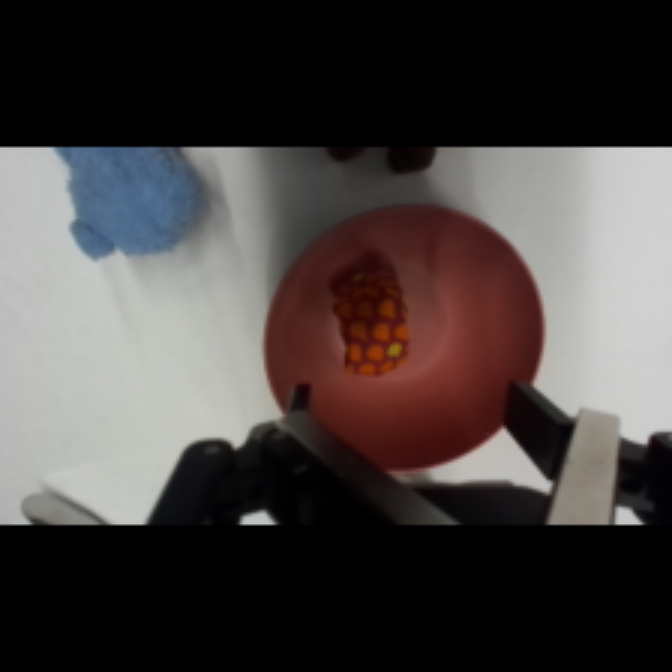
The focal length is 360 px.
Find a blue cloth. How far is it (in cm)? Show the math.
Location: (127, 199)
Edge pixels: (76, 202), (202, 202)
Span in pixels = 202 - 76 = 126 px
Real span ≈ 6.6 cm
Depth = focal length · real span / span in pixels = 360 · 6.6 / 126 = 18.9 cm
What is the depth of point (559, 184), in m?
0.253
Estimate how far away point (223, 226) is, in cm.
25.5
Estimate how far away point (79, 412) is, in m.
0.296
